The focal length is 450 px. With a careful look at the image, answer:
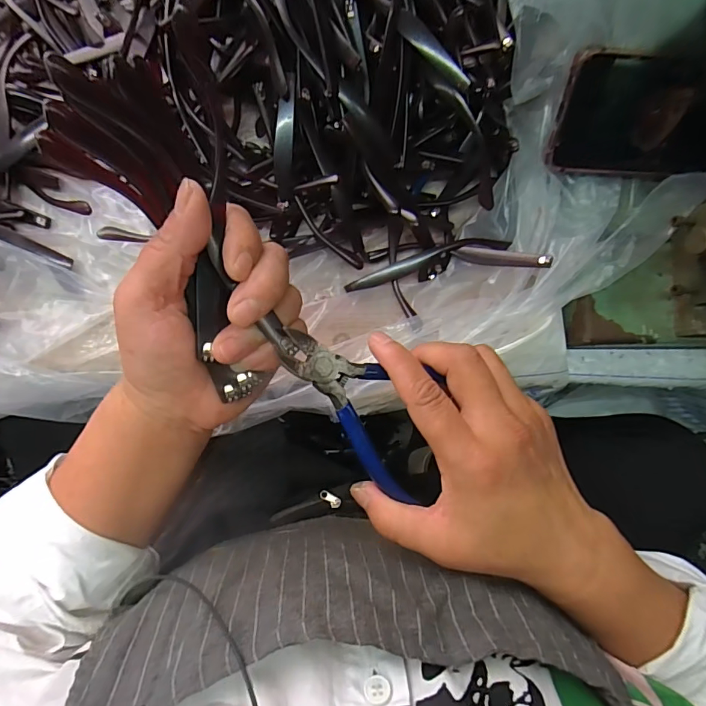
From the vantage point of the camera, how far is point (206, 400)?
21.7cm

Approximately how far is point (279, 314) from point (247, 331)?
18mm

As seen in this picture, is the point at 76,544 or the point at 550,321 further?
the point at 550,321

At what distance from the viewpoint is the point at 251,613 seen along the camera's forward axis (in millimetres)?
186

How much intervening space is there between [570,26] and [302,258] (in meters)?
0.233

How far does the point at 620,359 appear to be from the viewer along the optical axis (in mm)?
393

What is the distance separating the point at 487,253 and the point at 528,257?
0.030m

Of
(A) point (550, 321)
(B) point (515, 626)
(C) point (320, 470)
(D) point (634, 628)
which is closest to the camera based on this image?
(B) point (515, 626)

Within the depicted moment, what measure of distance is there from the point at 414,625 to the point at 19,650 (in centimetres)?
18.4

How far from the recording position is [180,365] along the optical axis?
0.667 feet

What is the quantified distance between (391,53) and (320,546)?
1.008 feet

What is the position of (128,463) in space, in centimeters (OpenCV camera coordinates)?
(-11.0, 5.4, 22.1)

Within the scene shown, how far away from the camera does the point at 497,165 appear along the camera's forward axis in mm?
362

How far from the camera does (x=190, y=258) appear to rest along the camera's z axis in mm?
189

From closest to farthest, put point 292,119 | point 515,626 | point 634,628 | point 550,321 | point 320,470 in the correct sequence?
point 515,626 → point 634,628 → point 292,119 → point 550,321 → point 320,470

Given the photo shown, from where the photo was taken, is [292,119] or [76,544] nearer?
[76,544]

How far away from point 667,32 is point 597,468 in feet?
1.154

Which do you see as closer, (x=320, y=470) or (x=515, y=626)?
(x=515, y=626)

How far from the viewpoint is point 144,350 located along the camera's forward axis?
194 mm

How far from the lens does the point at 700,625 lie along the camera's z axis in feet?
0.750

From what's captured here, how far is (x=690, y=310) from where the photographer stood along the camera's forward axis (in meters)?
0.341

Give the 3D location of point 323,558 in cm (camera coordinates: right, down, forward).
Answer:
(-1.5, 10.3, 22.6)

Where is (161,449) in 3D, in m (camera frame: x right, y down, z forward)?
(-0.095, 0.048, 0.223)
